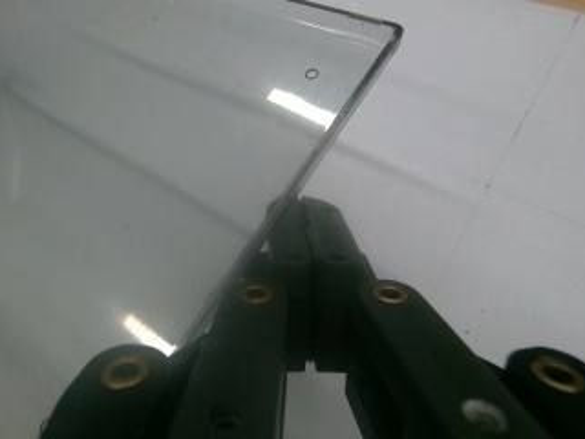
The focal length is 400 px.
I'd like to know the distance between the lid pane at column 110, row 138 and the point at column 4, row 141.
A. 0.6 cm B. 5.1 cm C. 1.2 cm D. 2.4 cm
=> B. 5.1 cm
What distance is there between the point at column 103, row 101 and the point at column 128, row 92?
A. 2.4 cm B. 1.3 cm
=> B. 1.3 cm
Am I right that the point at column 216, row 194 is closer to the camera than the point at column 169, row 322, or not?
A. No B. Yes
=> A. No
